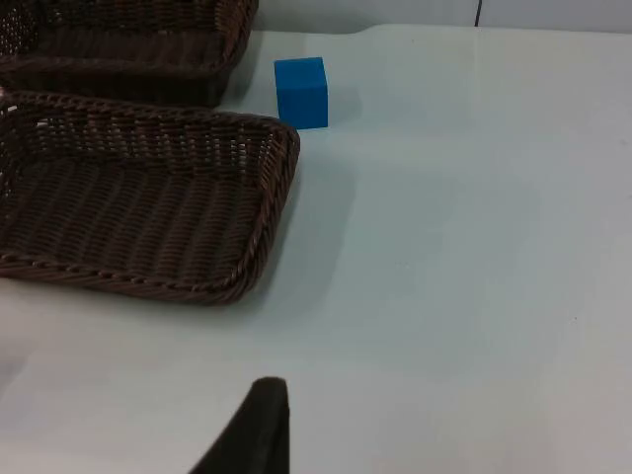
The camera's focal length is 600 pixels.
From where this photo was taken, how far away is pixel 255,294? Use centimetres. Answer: About 47.5 cm.
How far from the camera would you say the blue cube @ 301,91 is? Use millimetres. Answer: About 571 mm.
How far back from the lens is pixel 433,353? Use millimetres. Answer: About 436 mm.
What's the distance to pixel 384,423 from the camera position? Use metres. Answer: About 0.403 m.
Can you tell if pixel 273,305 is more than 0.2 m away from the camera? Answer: Yes.
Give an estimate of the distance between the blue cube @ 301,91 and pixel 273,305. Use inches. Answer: About 8.7 in.
